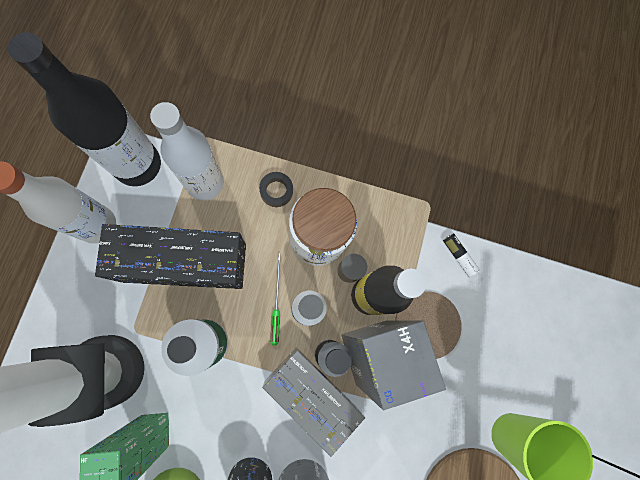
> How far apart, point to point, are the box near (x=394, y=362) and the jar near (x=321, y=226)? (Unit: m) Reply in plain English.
Estimated: 0.187 metres.
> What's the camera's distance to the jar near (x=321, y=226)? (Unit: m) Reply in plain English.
The camera is 0.563 metres from the jar near (x=321, y=226).
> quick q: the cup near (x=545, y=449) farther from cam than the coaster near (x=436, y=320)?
no
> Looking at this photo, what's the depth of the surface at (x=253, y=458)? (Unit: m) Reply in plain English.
0.624 metres, roughly.
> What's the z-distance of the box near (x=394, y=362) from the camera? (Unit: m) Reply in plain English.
I'd say 0.481 metres.
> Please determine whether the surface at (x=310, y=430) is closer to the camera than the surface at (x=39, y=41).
no
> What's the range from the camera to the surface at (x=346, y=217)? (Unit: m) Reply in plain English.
I'd estimate 0.567 metres.
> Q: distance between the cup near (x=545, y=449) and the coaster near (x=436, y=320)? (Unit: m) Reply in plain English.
approx 0.230 metres
